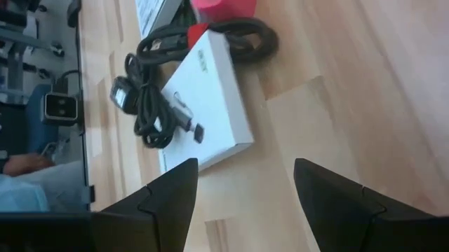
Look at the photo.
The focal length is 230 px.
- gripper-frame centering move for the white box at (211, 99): 2.0 centimetres to the left and 2.0 centimetres up.
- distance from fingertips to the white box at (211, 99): 6.0 centimetres.
